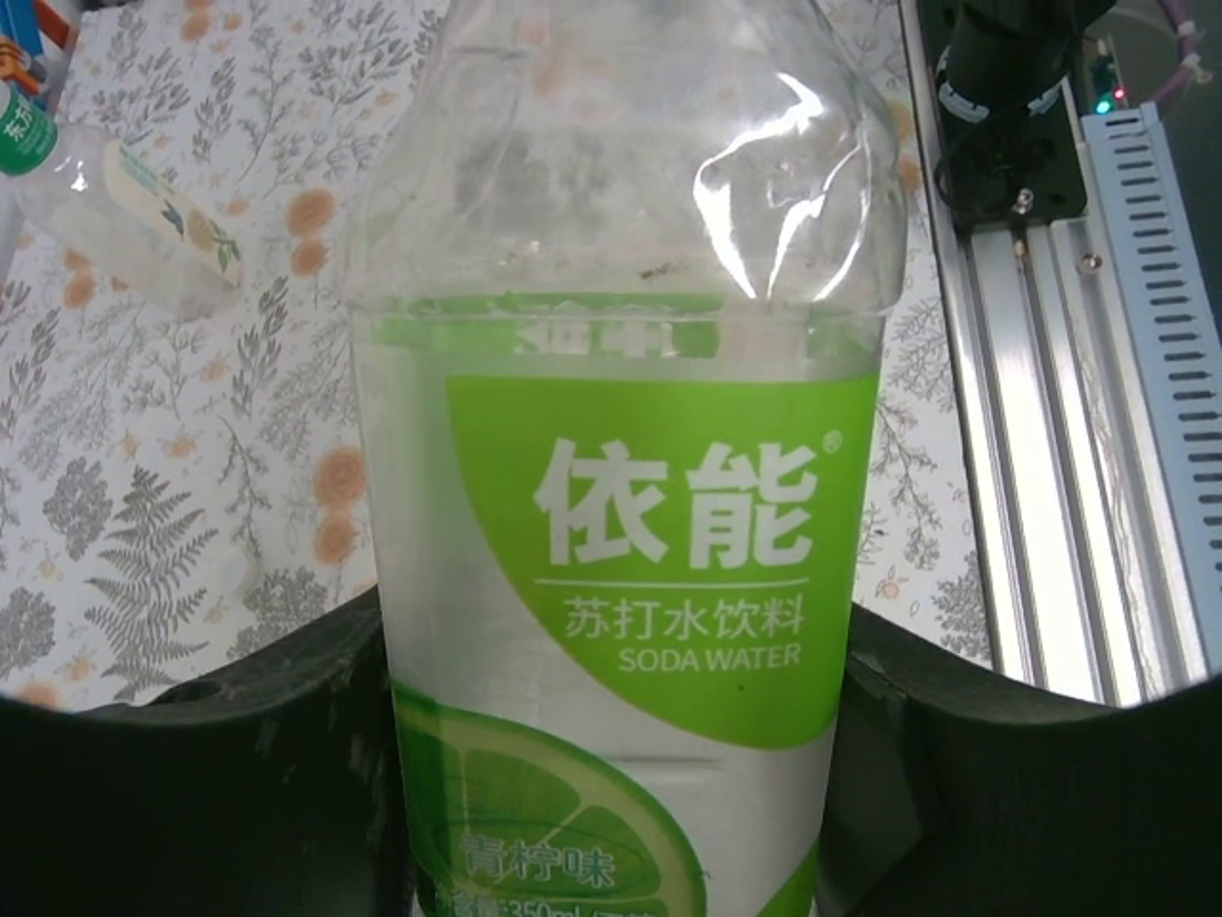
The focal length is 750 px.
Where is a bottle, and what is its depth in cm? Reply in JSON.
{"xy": [83, 186], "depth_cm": 42.6}
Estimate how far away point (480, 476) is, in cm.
6.8
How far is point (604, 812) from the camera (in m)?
0.076
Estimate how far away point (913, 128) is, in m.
0.467
